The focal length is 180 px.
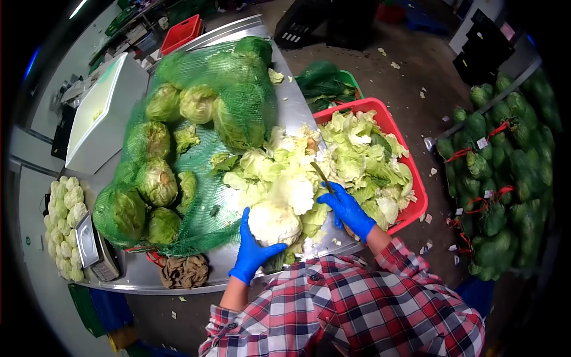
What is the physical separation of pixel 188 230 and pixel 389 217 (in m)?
0.72

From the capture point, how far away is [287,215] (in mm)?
399

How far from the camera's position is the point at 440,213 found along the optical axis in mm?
1102

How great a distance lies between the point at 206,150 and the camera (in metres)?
0.55

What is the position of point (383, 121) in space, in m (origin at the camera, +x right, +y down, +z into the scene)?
(0.455, -0.278, 0.769)

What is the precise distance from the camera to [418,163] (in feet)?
3.98

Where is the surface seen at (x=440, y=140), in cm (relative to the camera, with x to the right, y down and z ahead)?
(114.5, -28.7, 100.9)

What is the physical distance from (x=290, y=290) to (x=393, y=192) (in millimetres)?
698

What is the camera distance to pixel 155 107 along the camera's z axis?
44.2cm

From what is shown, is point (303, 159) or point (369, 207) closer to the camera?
point (303, 159)

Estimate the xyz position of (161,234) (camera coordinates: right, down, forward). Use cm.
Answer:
(-34.2, 15.0, 38.5)

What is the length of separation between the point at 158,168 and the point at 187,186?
4.23 inches

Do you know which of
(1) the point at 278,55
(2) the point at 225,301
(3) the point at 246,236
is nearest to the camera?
(2) the point at 225,301

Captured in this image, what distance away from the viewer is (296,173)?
0.43 m

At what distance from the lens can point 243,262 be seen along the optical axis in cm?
35.5

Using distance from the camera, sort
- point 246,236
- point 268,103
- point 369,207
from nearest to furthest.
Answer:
point 246,236, point 268,103, point 369,207

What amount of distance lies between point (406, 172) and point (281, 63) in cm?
68.0

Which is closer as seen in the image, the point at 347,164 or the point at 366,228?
the point at 366,228

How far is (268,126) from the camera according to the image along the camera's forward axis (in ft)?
1.50

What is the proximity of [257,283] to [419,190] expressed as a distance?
756 mm

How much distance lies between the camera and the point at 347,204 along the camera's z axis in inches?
14.89

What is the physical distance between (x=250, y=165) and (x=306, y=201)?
0.636 ft

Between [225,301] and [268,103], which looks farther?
[268,103]
